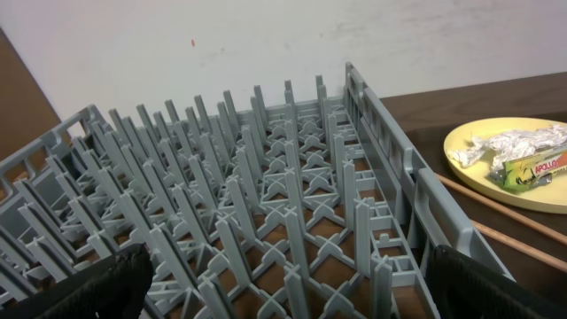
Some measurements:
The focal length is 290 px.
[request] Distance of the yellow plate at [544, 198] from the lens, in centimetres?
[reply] About 29.3 cm from the camera.
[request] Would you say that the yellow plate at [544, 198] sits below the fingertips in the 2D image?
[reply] No.
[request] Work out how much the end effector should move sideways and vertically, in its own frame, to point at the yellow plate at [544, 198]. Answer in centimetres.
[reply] Move 26.6 cm right and 9.3 cm down.
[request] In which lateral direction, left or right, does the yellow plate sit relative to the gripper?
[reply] That's right.
